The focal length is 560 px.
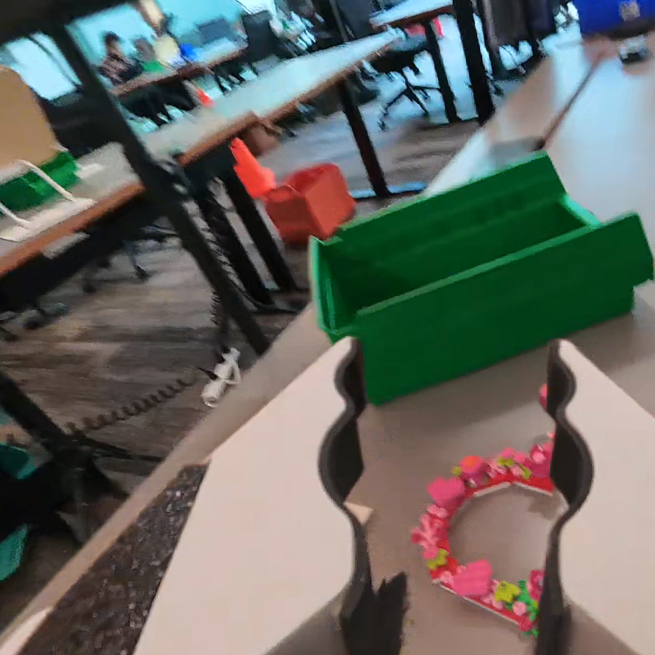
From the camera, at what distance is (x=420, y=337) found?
0.489 m

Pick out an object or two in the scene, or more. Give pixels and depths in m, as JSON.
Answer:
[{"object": "red lego wreath", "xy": [441, 518], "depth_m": 0.370}, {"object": "green bin", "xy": [474, 283], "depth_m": 0.462}]

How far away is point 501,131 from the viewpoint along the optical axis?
112.7 centimetres

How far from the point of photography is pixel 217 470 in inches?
3.75

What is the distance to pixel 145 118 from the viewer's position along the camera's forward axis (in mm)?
5429

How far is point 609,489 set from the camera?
0.078 metres

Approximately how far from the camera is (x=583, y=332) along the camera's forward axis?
0.497 m

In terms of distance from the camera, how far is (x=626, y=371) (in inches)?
16.89
